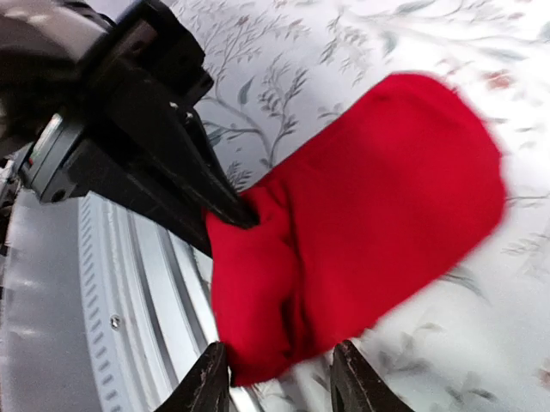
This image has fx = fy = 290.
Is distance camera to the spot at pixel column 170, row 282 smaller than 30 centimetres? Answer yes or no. yes
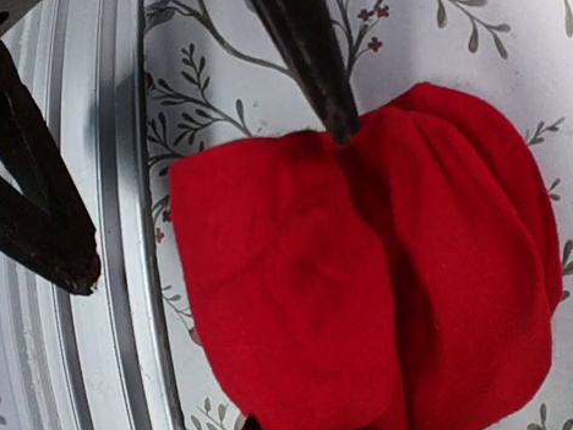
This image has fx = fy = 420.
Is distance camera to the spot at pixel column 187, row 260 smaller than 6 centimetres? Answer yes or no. no
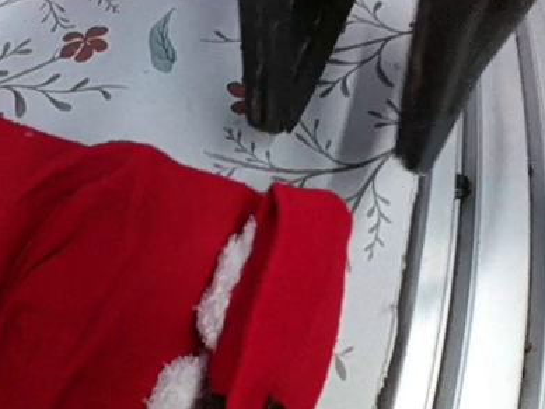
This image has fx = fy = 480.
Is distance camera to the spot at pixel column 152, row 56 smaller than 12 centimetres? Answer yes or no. no
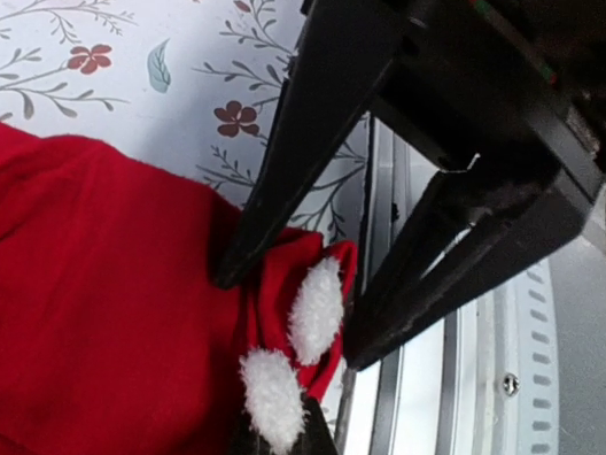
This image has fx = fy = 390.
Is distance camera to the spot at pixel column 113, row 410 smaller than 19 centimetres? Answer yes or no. yes
